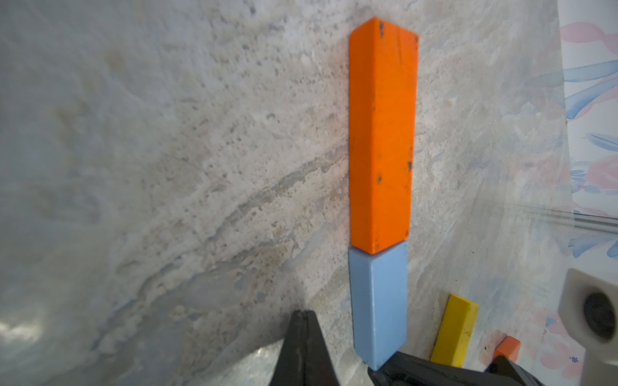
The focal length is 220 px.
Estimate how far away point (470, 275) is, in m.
0.209
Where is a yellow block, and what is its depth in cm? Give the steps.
Position in the image: (458, 320)
Opposite edges: (440, 327), (470, 336)
Apparent span = sqrt((470 - 440)**2 + (336 - 327)**2) = 31 px
Physical span ~ 2.7 cm
Depth = focal length * physical span / apparent span = 220 * 2.7 / 31 = 19.2 cm
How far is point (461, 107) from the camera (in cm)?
15.2
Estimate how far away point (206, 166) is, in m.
0.068
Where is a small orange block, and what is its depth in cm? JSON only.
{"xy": [509, 346], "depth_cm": 30.9}
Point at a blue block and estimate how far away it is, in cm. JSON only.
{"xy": [378, 272], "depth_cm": 10.2}
